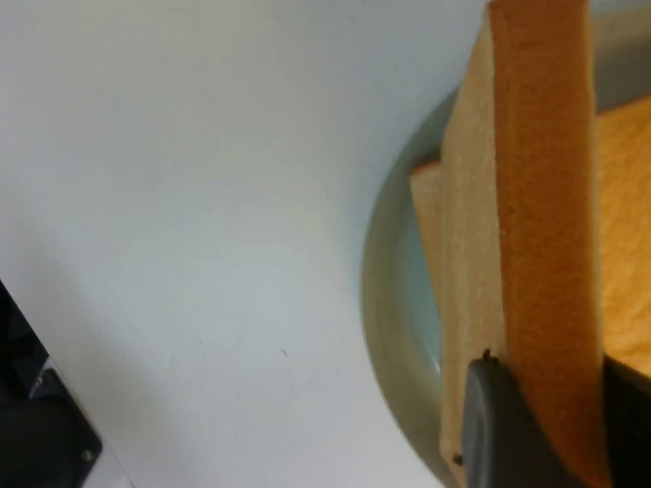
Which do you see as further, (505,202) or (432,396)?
(432,396)

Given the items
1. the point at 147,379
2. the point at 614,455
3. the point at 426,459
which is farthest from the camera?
the point at 147,379

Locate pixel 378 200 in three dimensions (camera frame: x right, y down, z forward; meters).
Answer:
(0.023, -0.019, 0.269)

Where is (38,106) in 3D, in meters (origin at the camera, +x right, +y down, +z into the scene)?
(-0.217, -0.104, 0.459)

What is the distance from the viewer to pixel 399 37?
0.279m

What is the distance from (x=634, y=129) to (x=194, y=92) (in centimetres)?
23.8

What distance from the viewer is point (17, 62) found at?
18.91 inches

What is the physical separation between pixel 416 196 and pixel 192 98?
170 mm

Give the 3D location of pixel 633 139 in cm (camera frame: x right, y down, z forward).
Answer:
(10.2, -3.5, 20.9)

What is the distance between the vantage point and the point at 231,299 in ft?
1.090

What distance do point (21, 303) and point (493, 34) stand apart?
1.483 feet

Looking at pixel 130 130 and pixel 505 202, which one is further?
pixel 130 130

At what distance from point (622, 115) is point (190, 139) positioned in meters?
0.231

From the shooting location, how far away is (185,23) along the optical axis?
1.205 feet

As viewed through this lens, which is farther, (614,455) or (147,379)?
(147,379)

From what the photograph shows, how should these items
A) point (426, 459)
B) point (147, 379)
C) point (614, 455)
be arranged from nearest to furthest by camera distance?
point (614, 455) < point (426, 459) < point (147, 379)

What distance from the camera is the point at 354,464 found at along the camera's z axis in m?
0.281

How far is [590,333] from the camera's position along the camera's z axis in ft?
0.318

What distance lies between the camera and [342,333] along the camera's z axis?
0.288 meters

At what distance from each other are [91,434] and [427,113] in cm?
30.8

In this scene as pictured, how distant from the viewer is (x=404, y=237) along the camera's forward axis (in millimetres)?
265

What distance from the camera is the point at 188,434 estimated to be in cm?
34.8

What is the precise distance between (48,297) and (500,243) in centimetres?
41.2
